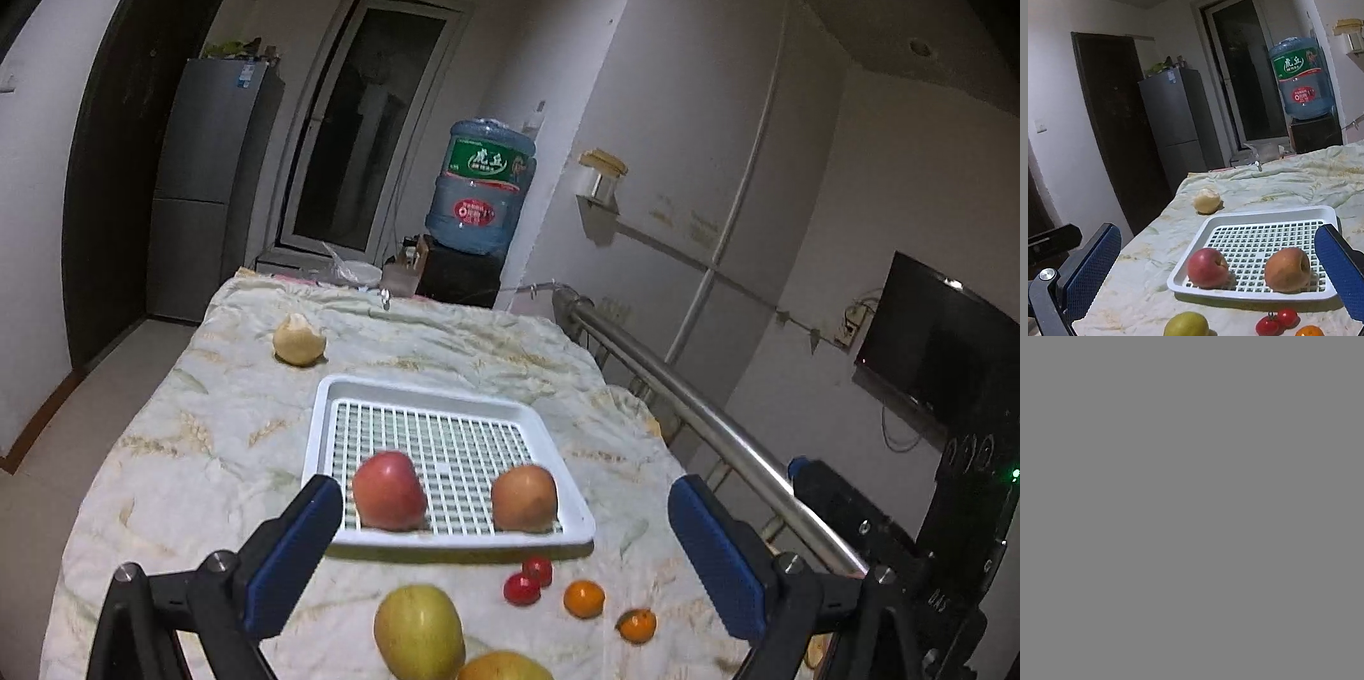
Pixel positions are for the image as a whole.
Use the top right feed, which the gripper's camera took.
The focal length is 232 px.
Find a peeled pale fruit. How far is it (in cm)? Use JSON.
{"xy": [1206, 200], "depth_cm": 67.7}
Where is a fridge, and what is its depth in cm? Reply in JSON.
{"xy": [1180, 118], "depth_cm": 224.4}
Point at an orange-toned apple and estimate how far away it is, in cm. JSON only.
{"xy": [1287, 269], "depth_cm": 30.0}
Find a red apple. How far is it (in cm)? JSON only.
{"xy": [1208, 267], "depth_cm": 35.7}
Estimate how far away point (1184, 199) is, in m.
0.844
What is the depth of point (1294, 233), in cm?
46.9
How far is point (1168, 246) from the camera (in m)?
0.558
